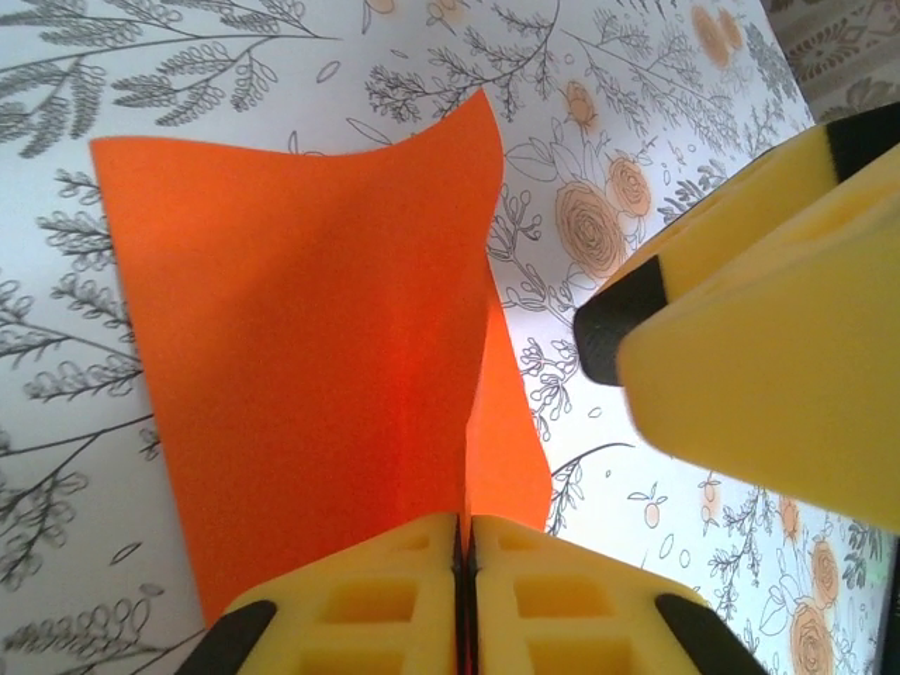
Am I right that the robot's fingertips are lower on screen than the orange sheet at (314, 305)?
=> yes
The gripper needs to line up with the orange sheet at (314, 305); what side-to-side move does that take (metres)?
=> 0.034 left
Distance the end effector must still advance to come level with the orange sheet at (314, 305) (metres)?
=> 0.045
